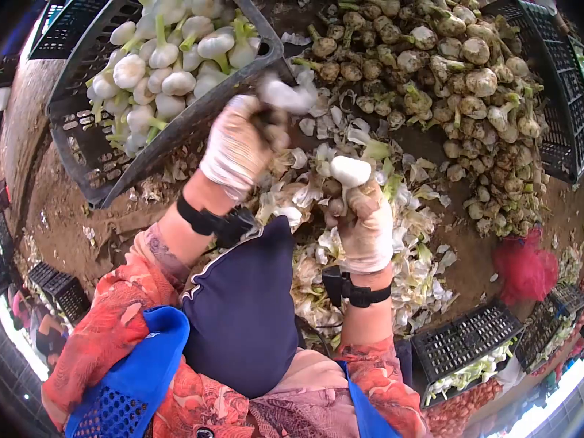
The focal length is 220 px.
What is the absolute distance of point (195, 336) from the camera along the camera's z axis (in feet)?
0.563

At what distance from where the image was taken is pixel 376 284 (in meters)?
0.304

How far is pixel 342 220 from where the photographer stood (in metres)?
0.333

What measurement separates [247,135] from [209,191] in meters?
0.083

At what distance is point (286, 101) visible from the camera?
0.799ft

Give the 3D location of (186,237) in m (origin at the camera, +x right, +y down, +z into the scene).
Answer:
(-0.144, 0.024, 0.280)

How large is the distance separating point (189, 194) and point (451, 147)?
22.32 inches

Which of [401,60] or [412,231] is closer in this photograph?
[401,60]

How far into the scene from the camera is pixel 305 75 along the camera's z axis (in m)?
0.419

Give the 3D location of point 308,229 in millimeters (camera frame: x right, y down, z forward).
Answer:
(43, 27, 591)

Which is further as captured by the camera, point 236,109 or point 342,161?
point 342,161

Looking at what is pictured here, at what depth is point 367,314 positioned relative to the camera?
310 mm

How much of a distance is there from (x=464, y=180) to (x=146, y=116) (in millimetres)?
769

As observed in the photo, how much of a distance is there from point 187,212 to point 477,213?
0.696 metres

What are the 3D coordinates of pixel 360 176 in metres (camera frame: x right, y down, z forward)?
(0.088, -0.055, 0.278)

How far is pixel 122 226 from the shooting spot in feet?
2.050

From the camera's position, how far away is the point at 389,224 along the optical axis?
29.1 centimetres

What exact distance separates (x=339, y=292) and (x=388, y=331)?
0.110 meters

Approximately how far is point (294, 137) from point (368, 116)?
0.188 m

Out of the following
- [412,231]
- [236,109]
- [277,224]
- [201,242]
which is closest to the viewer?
[236,109]

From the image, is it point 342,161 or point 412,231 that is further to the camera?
point 412,231

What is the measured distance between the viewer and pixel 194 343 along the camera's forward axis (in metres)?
0.168

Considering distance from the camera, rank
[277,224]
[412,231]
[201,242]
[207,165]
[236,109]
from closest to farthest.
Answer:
1. [236,109]
2. [207,165]
3. [201,242]
4. [277,224]
5. [412,231]
